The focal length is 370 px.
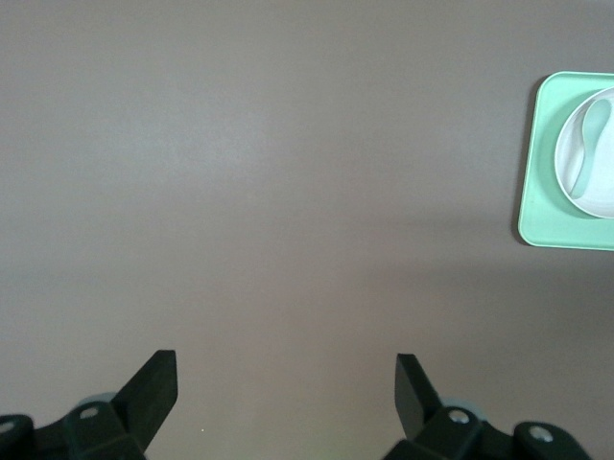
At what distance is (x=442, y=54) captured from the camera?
56.1cm

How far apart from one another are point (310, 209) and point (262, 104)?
17.9 cm

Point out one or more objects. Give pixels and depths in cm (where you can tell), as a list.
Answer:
- plate (605, 187)
- spoon (592, 144): 56.8 cm

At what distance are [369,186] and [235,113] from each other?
0.789 ft

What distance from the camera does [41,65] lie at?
1.894 feet

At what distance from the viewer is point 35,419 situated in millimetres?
667

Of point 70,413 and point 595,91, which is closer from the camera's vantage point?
point 70,413

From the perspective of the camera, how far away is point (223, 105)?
580 millimetres

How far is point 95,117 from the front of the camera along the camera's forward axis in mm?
587

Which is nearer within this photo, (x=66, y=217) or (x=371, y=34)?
(x=371, y=34)

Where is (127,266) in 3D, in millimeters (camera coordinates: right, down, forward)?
(-307, 55, 622)

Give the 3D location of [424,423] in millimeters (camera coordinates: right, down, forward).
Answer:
(35, 58, 113)

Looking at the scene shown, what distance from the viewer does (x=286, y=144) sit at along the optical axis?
1.924 feet

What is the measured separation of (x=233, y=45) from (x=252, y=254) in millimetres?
327

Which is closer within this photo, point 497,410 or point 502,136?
point 502,136

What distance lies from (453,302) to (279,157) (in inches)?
14.64

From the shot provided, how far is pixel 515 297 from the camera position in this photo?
0.614 m

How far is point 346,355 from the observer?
635 mm
